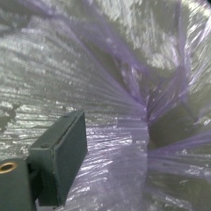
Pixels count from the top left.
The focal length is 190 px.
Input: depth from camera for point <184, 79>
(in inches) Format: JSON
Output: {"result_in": 5.7}
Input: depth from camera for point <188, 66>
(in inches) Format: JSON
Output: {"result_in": 5.5}
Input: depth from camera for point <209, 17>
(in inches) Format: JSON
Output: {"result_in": 4.9}
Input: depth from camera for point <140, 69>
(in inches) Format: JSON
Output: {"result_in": 6.6}
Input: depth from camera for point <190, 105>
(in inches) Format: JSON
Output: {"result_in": 5.6}
